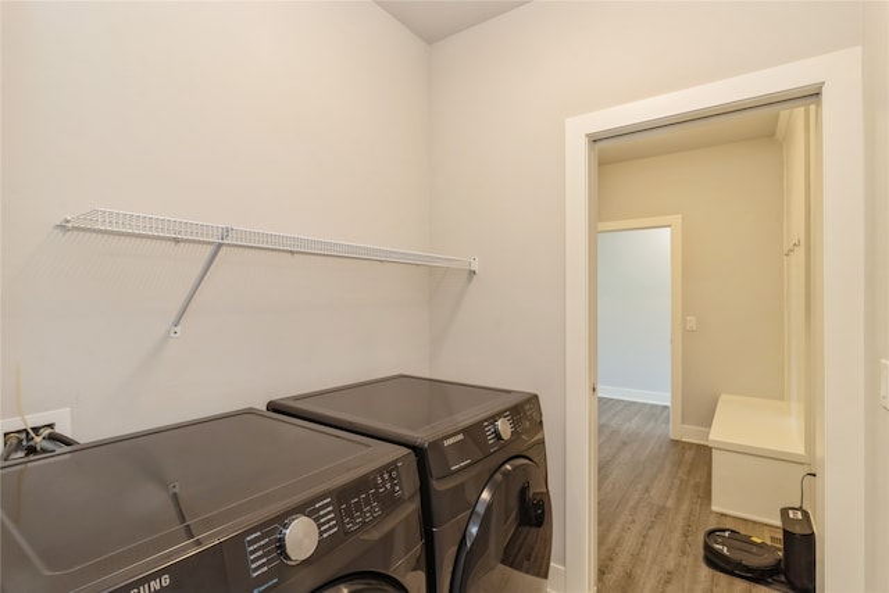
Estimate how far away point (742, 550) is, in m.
2.150
